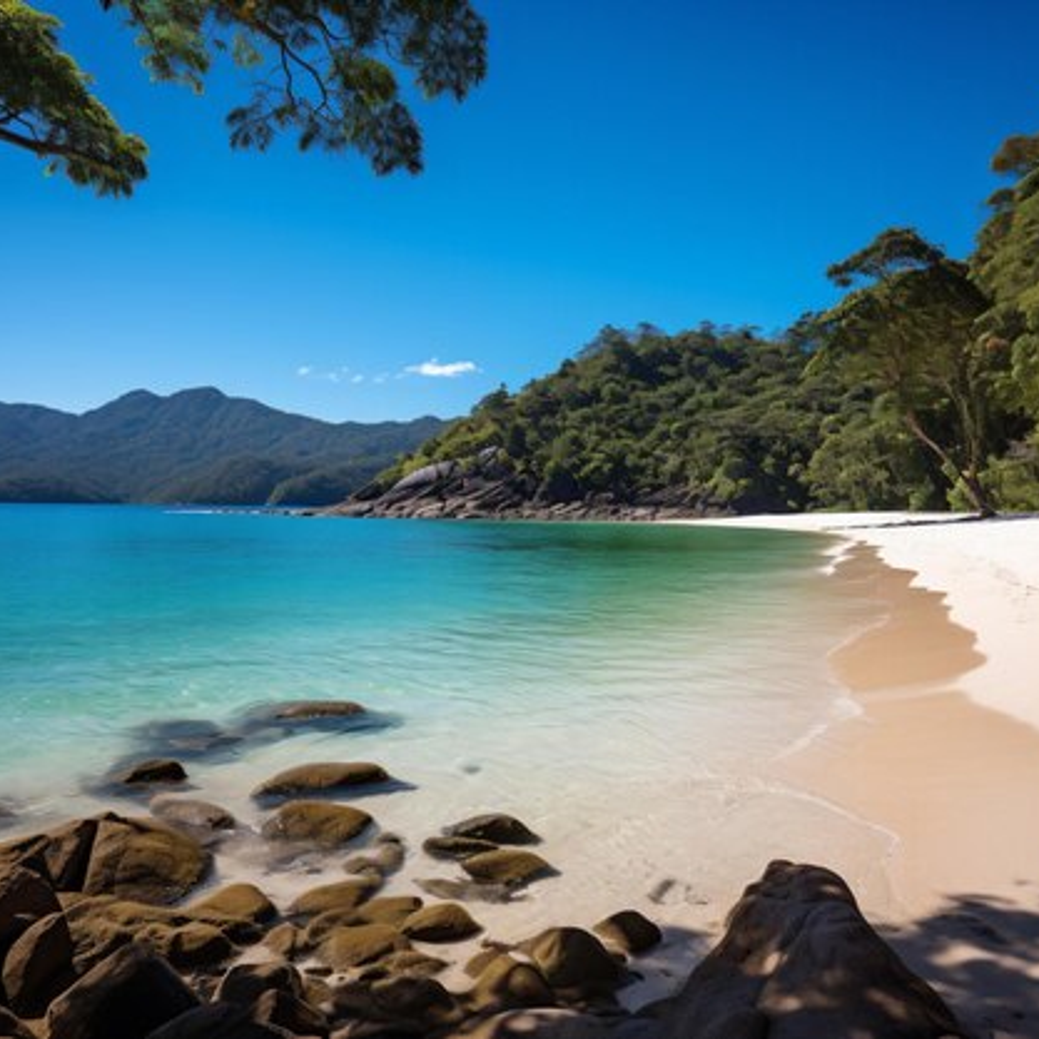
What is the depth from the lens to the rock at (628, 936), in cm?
381.1
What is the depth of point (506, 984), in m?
3.199
